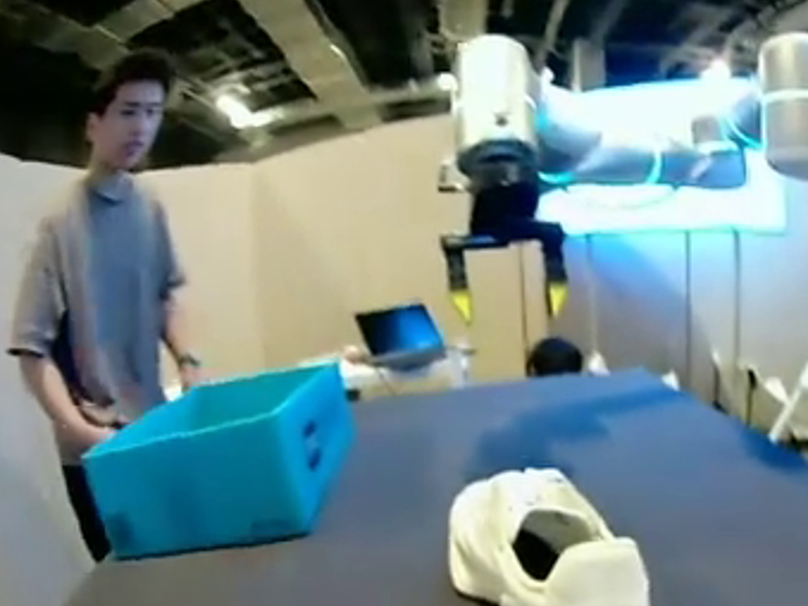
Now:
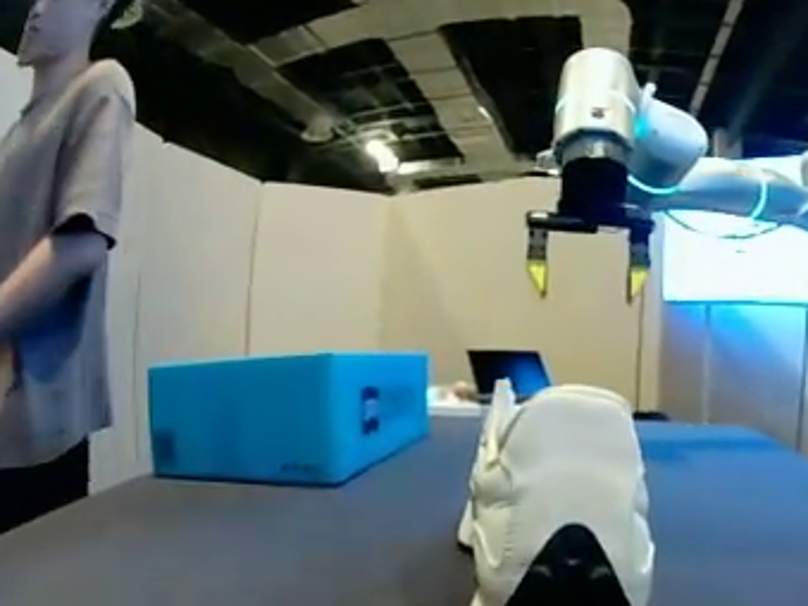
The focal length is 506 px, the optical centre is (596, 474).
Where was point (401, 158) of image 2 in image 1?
[253, 109]
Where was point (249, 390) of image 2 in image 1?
[197, 462]
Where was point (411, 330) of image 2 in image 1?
[289, 301]
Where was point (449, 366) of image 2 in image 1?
[336, 331]
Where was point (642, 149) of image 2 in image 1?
[542, 144]
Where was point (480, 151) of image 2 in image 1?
[333, 89]
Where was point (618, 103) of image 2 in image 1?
[518, 101]
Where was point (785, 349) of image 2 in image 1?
[667, 270]
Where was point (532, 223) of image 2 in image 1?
[448, 250]
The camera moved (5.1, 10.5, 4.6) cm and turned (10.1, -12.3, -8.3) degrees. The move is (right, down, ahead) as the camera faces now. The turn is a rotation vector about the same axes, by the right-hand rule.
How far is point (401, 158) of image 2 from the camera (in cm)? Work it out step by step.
Same point in image 1: (253, 109)
Lens distortion: too large to triangulate
Depth by eye ≈ 471.4 cm
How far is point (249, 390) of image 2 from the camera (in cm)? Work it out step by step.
Same point in image 1: (197, 462)
Lens distortion: too large to triangulate
Depth by eye ≈ 45.1 cm
